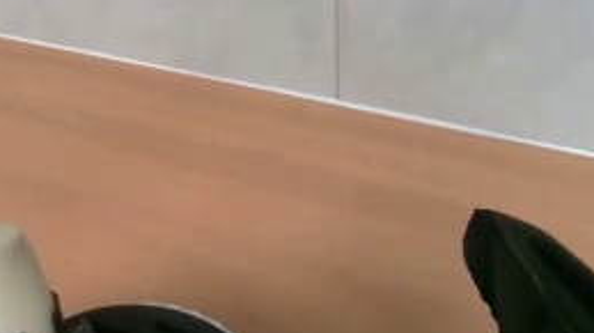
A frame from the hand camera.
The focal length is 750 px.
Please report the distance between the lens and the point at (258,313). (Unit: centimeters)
62.2 cm
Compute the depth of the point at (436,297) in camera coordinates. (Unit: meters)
0.627 m
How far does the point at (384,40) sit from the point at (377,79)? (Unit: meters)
0.046 m
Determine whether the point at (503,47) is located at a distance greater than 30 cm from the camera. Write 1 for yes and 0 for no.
1
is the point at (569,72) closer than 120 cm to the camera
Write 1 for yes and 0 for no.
1
